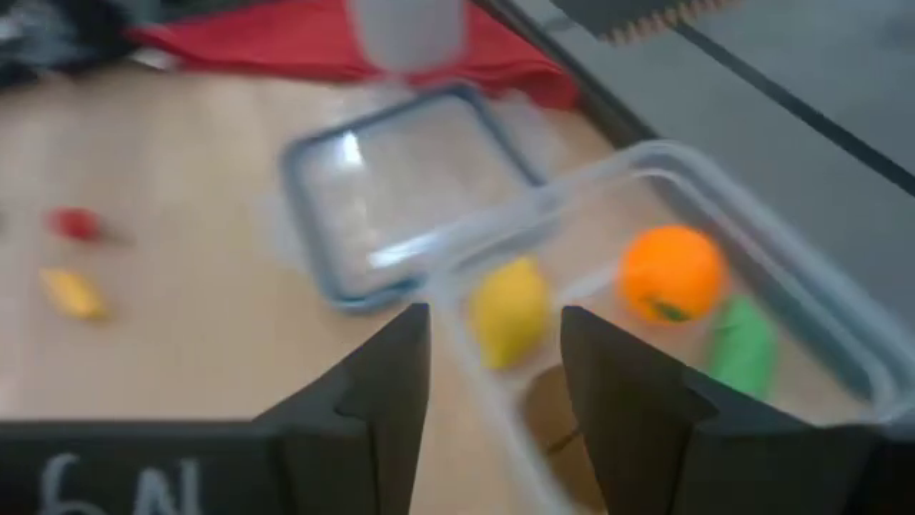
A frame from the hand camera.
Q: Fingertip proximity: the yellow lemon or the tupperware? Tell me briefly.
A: The yellow lemon.
